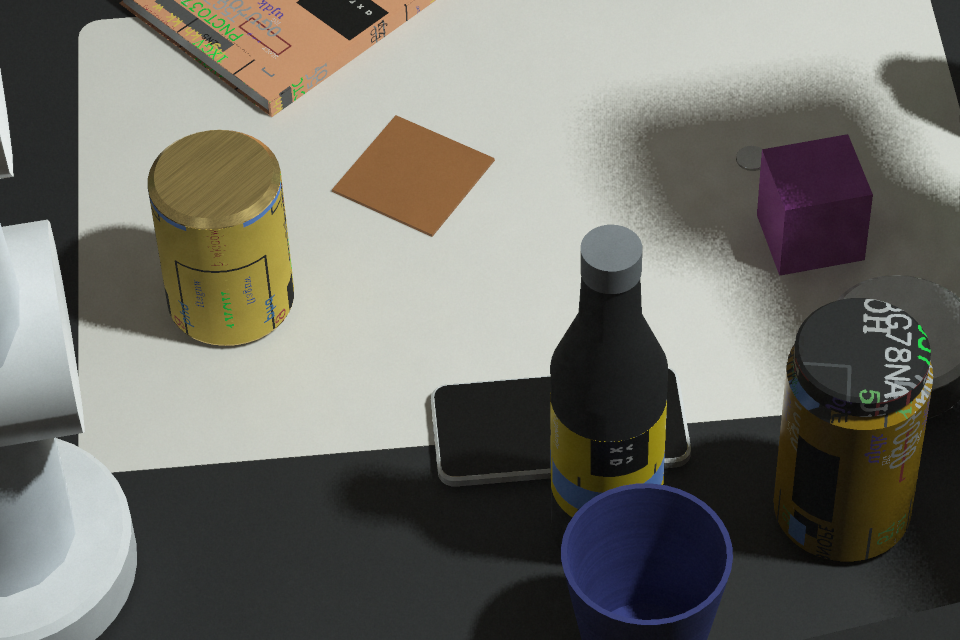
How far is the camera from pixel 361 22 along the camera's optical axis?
1.786m

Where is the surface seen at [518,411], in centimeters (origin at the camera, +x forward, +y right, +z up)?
(159.6, 2.2, -5.1)

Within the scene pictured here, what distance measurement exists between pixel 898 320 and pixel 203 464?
15.68 inches

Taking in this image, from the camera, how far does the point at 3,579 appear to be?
58.33 inches

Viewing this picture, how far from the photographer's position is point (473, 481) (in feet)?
5.153

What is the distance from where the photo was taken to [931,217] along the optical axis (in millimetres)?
1692

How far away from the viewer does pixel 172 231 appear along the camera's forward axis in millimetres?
1571

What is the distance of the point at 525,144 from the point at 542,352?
0.534 ft

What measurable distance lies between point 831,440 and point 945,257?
0.844ft

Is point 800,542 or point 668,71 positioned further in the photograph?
point 668,71

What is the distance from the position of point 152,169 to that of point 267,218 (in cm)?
7.1

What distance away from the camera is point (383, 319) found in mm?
1652

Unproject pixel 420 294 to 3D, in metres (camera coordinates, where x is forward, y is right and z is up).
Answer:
(1.663, -0.035, 0.015)

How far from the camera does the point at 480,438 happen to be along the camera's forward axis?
1.585 m

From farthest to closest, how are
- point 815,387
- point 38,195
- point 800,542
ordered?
point 38,195 > point 800,542 > point 815,387

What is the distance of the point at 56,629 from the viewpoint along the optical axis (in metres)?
1.483

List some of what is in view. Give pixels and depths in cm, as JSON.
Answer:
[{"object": "bottle", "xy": [606, 382], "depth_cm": 142.1}, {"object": "jar", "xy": [852, 429], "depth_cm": 144.1}]

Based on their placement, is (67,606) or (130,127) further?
(130,127)
